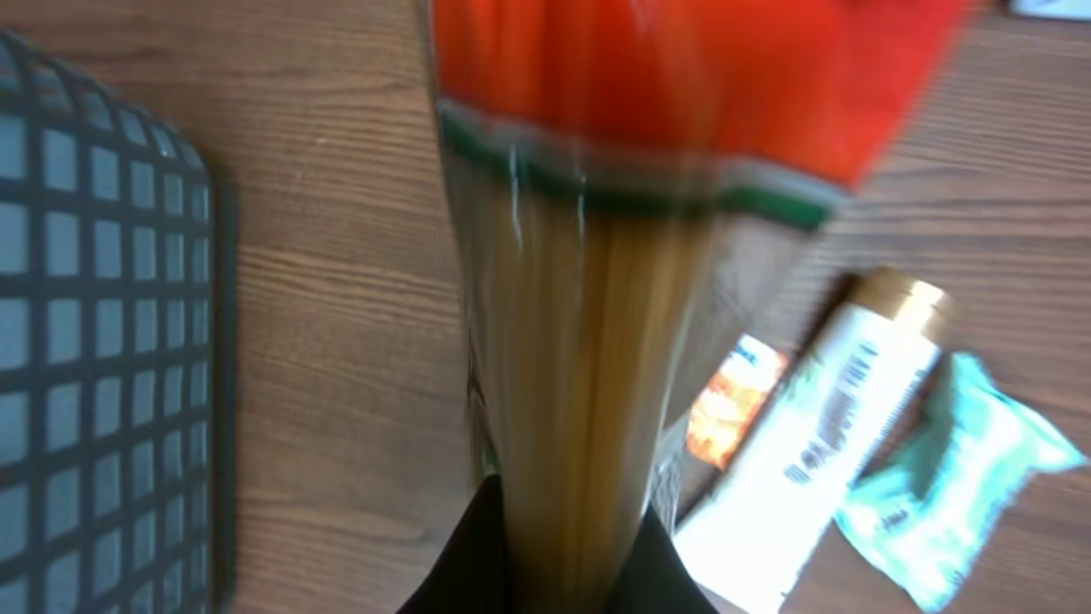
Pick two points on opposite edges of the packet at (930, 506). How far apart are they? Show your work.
True size ≈ 12.2 cm
Edges: (877, 566), (1023, 404)
Apparent size = sqrt((1023 - 877)^2 + (566 - 404)^2) = 218 px
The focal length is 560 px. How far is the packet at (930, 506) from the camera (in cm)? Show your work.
Distance from the camera = focal length * true size / apparent size = 560 * 12.2 / 218 = 31.3 cm
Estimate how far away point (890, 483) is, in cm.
32.0
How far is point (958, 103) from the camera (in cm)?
32.7
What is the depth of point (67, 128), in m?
0.233
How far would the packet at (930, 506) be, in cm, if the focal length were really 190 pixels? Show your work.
Distance from the camera = focal length * true size / apparent size = 190 * 12.2 / 218 = 10.6 cm
